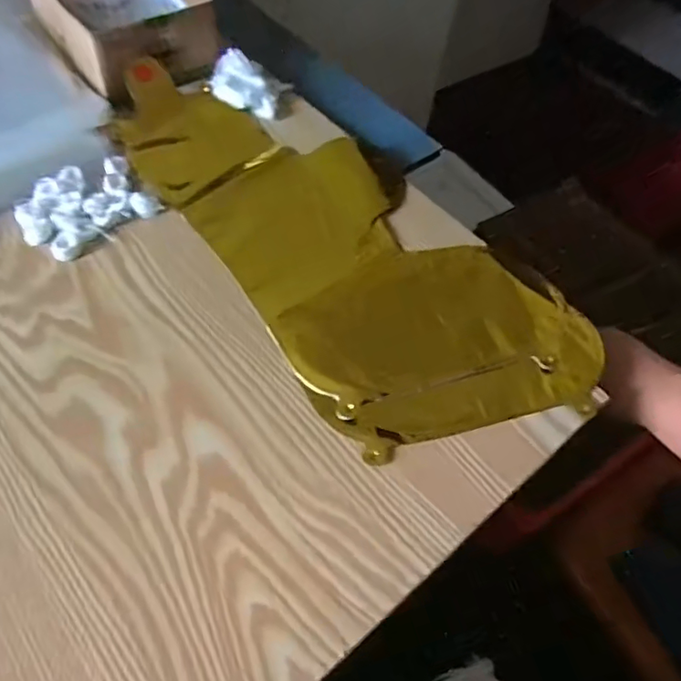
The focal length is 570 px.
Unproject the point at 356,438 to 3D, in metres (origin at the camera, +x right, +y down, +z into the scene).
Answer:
(0.011, 0.065, 0.380)

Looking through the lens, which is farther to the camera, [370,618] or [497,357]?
[497,357]

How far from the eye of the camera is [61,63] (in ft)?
1.882

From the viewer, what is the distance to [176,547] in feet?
1.105

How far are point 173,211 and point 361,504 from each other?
0.291 m

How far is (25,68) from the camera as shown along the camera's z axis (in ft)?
1.846

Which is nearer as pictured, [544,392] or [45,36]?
[544,392]

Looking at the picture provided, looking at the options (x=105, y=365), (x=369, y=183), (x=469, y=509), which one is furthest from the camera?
(x=369, y=183)

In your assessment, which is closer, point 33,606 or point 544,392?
point 33,606

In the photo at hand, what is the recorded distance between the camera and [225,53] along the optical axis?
574 millimetres

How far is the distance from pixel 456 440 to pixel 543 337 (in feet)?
0.374

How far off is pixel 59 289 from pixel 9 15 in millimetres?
379

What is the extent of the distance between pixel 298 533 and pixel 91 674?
12.9 centimetres

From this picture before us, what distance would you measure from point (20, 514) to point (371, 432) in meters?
0.221

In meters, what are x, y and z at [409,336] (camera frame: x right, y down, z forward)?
(0.051, -0.003, 0.420)

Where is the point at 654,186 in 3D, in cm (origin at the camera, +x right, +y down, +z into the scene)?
(97.2, -47.7, 177.2)

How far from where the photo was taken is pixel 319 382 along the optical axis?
15.79 inches

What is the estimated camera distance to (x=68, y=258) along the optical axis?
17.75 inches

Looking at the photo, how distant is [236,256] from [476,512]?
264 millimetres

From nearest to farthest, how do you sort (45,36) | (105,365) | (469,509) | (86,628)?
(86,628) < (469,509) < (105,365) < (45,36)

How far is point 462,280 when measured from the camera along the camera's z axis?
1.482 ft

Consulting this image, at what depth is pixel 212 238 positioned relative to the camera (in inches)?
18.38

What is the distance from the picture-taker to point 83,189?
1.571 feet
